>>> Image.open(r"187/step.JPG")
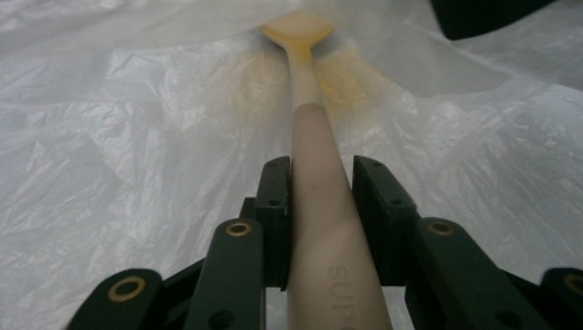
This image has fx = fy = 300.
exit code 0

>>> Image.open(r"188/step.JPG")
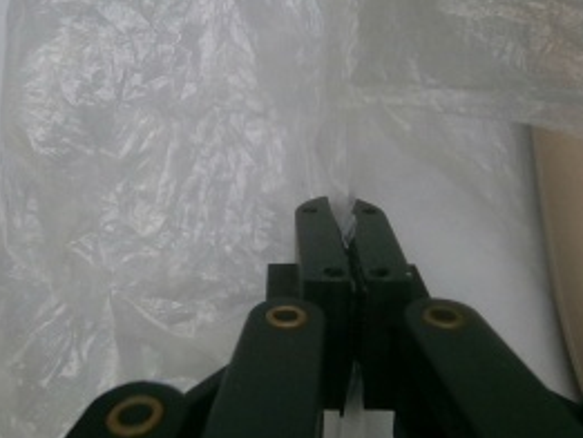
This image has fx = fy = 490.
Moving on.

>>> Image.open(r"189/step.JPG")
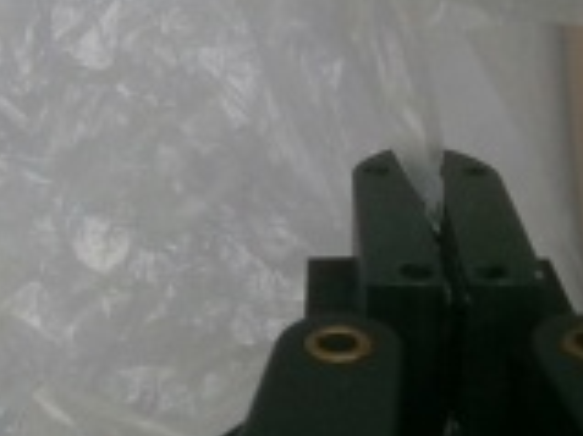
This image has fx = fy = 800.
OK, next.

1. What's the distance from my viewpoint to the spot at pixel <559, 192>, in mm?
139 mm.
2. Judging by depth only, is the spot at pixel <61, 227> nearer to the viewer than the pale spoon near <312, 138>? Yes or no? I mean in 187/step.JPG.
No.
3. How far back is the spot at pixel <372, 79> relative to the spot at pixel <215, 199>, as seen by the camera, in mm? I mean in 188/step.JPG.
34 mm.
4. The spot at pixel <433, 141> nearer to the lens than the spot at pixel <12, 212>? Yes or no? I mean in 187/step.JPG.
No.
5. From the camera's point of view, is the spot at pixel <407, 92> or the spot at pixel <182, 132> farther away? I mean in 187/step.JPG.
The spot at pixel <407, 92>.
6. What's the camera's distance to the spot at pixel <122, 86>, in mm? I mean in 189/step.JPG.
144 mm.
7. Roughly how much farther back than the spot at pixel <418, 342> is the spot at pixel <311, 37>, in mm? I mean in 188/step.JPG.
96 mm.
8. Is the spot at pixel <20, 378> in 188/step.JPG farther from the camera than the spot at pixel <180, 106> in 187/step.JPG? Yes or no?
No.
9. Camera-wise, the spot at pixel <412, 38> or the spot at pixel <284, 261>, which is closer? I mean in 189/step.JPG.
The spot at pixel <284, 261>.
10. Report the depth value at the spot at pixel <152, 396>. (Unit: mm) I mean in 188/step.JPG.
61 mm.
